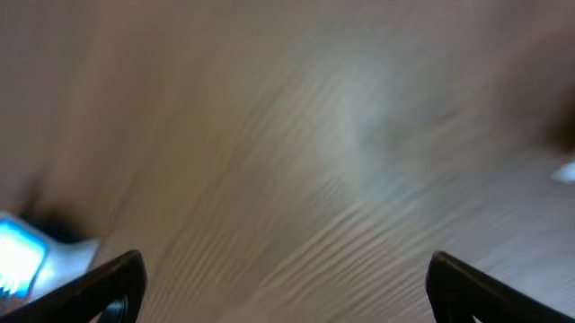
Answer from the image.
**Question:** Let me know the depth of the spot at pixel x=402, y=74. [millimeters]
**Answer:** Somewhere near 217mm.

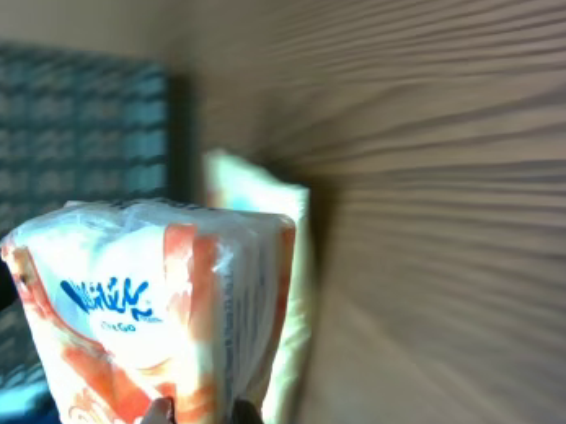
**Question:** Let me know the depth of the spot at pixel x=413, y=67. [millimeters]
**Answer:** Somewhere near 255mm.

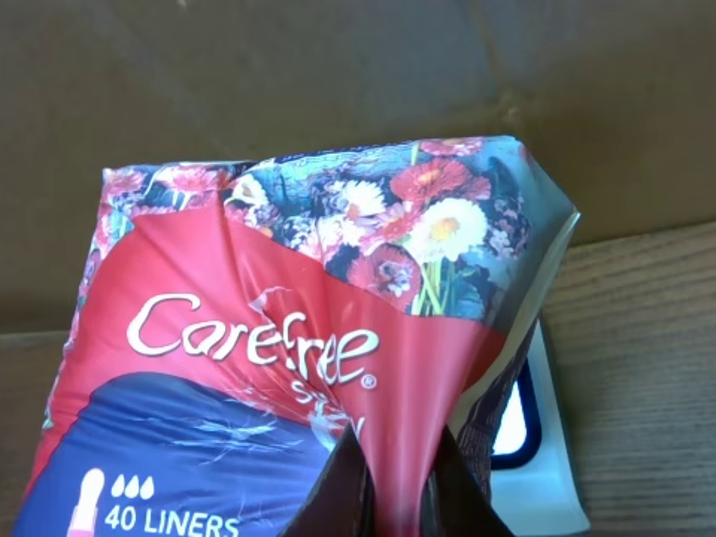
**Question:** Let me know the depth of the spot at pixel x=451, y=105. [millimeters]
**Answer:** Somewhere near 221mm.

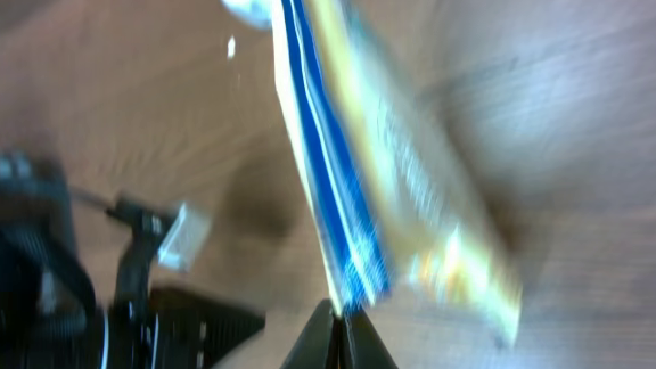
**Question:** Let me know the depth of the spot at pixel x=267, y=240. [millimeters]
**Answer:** Somewhere near 397mm.

